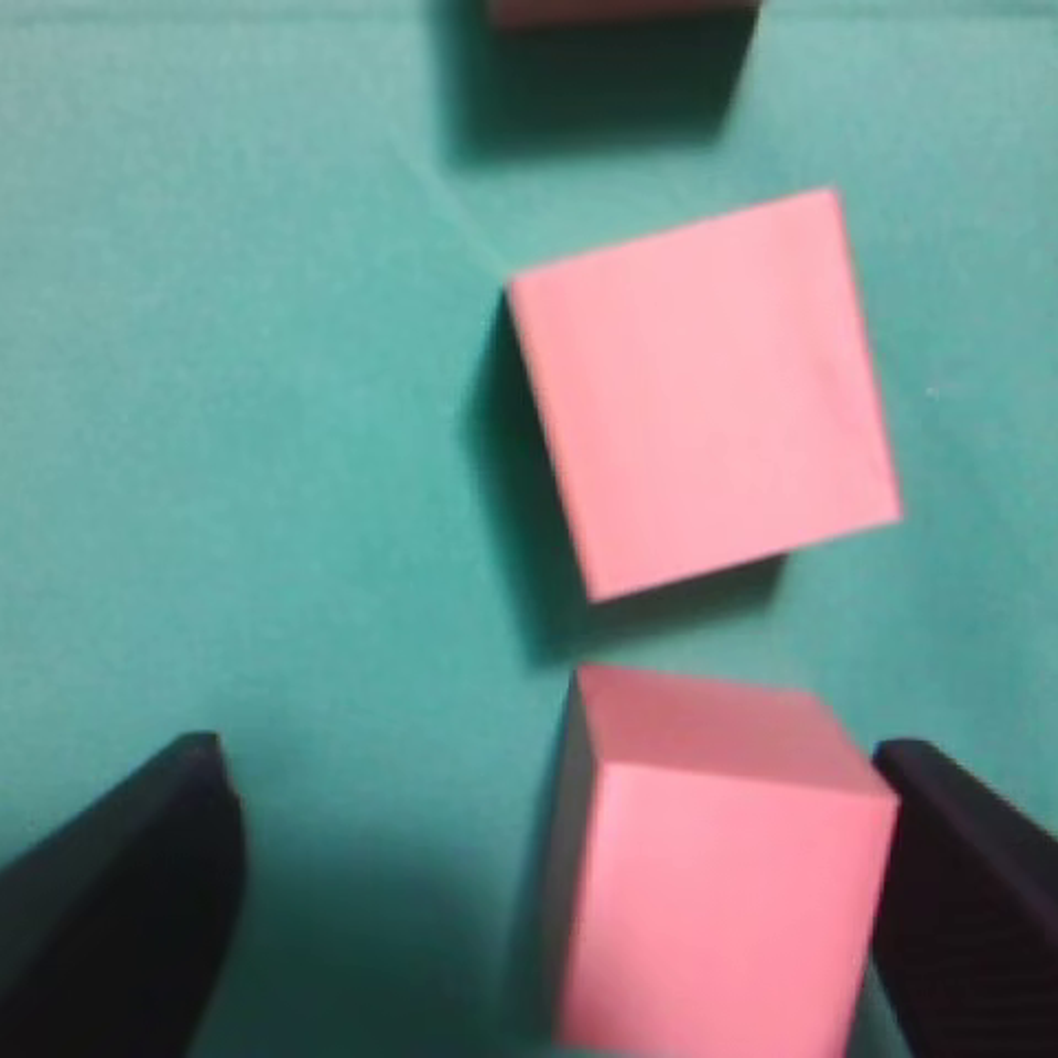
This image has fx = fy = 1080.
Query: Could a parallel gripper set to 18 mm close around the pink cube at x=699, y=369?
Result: No.
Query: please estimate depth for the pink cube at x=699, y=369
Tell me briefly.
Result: About 97 mm from the camera.
